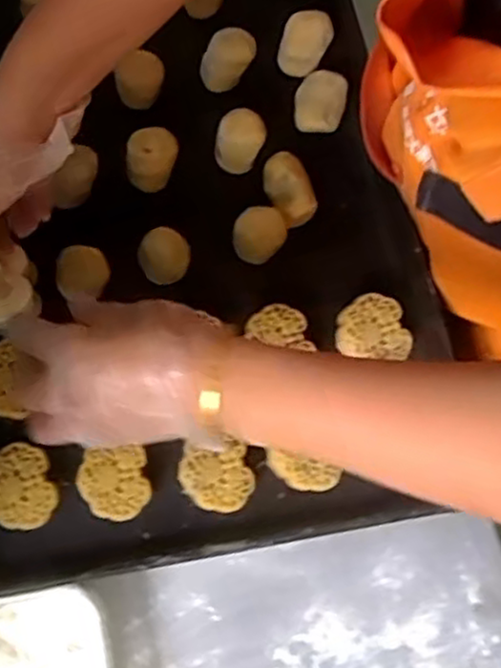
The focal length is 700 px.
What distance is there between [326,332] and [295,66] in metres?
0.23

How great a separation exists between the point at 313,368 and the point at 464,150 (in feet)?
0.50

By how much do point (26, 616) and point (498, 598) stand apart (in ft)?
1.24

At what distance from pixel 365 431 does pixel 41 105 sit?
26.1 cm

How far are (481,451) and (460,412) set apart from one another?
0.02 meters

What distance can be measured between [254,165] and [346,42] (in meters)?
0.14

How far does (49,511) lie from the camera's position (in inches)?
20.55

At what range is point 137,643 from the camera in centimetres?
58.9

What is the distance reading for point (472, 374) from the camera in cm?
39.3

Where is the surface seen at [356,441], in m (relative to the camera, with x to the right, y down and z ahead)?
(0.052, 0.052, 0.387)

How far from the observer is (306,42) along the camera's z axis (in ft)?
1.91

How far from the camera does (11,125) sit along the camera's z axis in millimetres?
393

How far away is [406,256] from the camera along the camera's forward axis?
63.4 cm

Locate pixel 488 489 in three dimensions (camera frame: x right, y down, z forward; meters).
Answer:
(0.111, 0.070, 0.371)

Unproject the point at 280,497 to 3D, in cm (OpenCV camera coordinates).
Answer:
(1.8, 11.9, 56.2)

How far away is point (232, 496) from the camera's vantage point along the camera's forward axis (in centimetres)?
54.1

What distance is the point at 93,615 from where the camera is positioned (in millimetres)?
528

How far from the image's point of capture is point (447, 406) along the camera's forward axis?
38.4 cm
